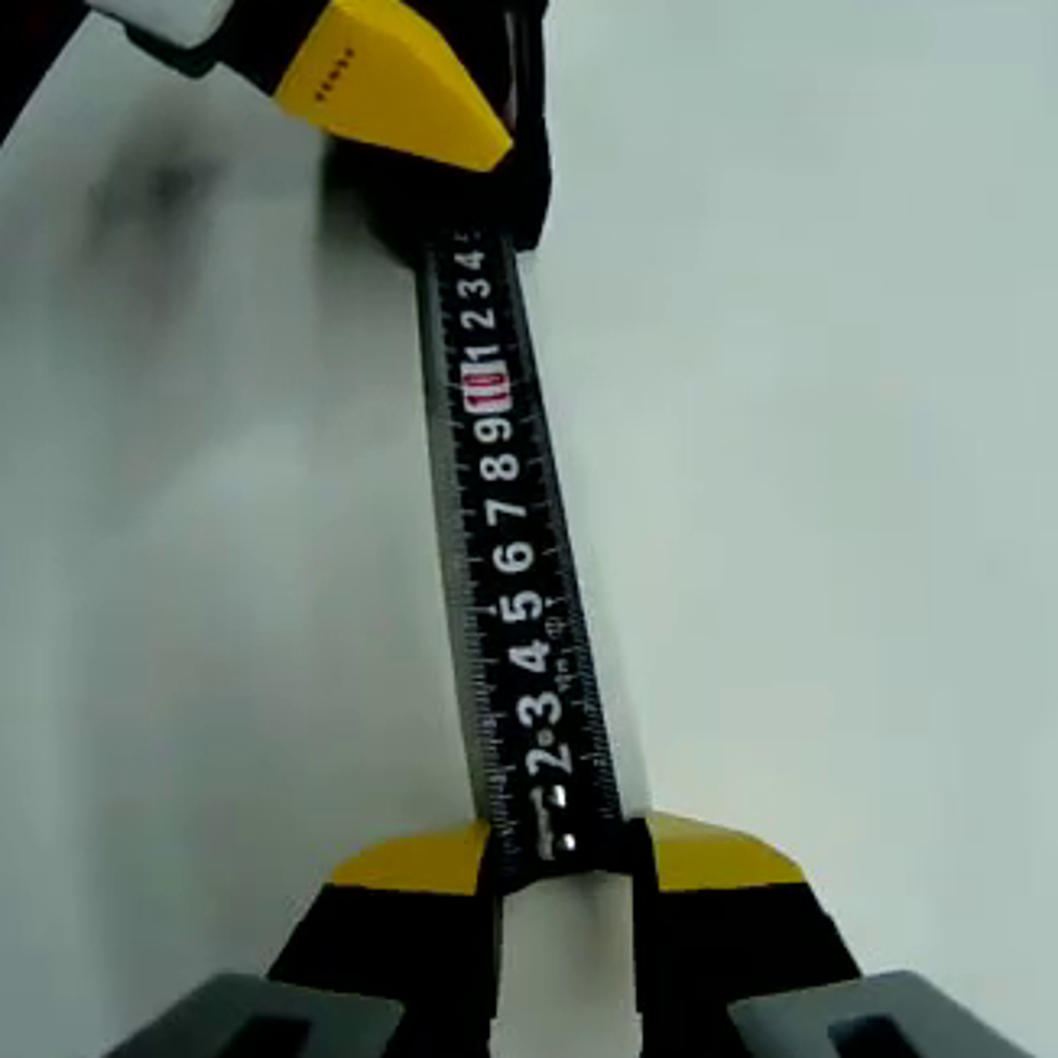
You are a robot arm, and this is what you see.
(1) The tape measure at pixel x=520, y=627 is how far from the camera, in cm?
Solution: 13 cm
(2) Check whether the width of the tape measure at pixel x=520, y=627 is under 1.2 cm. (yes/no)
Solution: no
